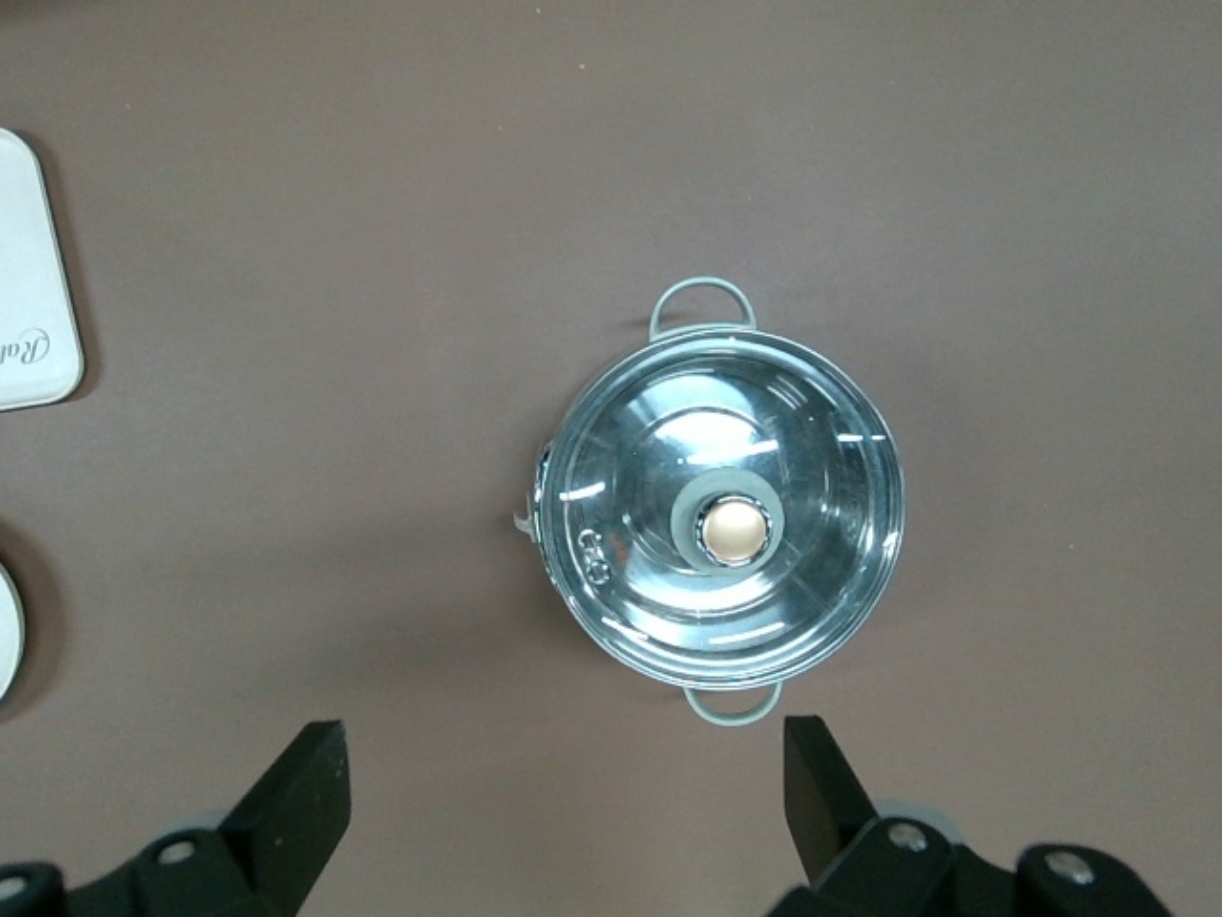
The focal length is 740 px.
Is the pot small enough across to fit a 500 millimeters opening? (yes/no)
yes
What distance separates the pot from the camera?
439 millimeters.
